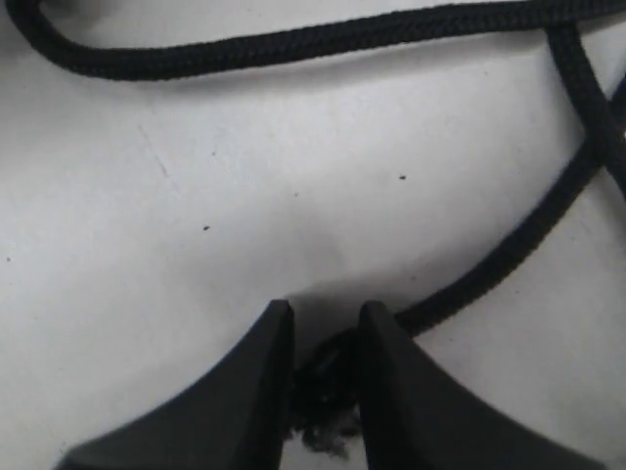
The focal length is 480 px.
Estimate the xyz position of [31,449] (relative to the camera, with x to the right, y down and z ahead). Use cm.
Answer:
(-8.0, 6.7, 13.8)

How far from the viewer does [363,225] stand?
127 mm

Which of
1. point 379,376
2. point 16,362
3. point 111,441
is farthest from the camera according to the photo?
point 16,362

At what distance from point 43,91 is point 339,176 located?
0.083m

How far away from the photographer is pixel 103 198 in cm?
13.2

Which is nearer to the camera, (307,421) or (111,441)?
(111,441)

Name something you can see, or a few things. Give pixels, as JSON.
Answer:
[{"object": "frayed strand", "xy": [504, 250]}]

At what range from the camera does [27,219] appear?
134mm

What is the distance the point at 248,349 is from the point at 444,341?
0.198ft

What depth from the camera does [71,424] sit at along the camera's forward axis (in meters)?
0.137

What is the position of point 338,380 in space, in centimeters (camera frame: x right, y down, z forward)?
(0.7, 4.2, 12.4)

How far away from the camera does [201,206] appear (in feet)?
0.425

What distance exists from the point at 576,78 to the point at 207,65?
88 millimetres

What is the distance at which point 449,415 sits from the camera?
2.73 inches

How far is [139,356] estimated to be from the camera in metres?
0.134

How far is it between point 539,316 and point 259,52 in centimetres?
9.6

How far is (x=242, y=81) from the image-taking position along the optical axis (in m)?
0.126

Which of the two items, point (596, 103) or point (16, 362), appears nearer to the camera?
point (596, 103)
